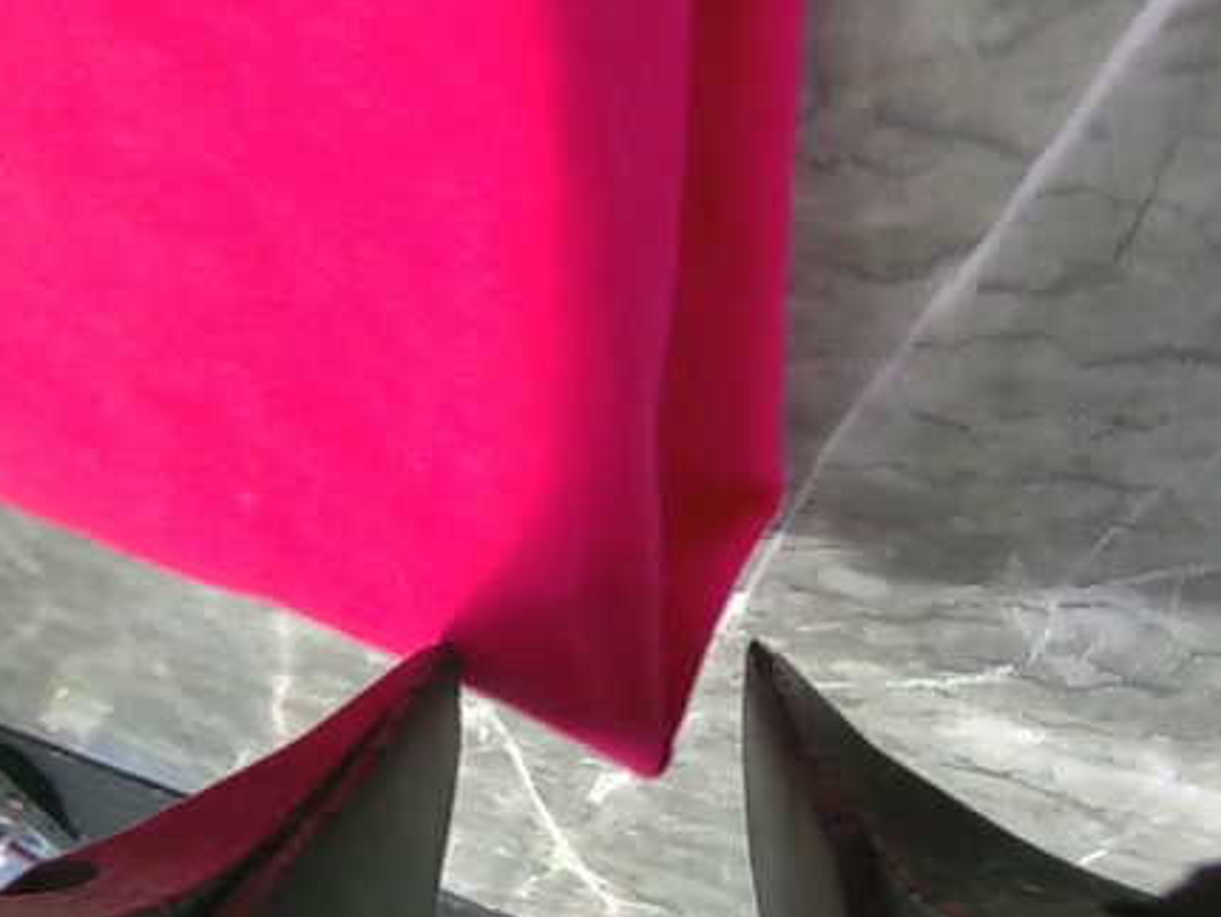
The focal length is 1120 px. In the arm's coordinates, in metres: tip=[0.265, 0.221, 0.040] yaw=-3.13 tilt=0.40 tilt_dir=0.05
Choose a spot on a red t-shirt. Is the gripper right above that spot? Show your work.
Red t-shirt: at (214, 197)
Where the gripper would land: (599, 667)
Offset right in the image ≈ -0.058 m
Offset up in the image ≈ 0.048 m
Image right, in the arm's axes = (cos(yaw), sin(yaw)) = (cos(-3.13), sin(-3.13)) = (-1.000, -0.012)
Image up, in the arm's axes = (-sin(yaw), cos(yaw)) = (0.012, -1.000)
Move = offset right × image right + offset up × image up = -0.058 × (-1.000, -0.012) + 0.048 × (0.012, -1.000) = (0.059, -0.047) m
Target = tip + move = (0.265, 0.221) + (0.059, -0.047) = (0.324, 0.174) m
Distance to move = √(0.059² + (-0.047)²) = 0.075 m
Lined up (within 0.02 m)? 0.075 ≥ 0.02, so no
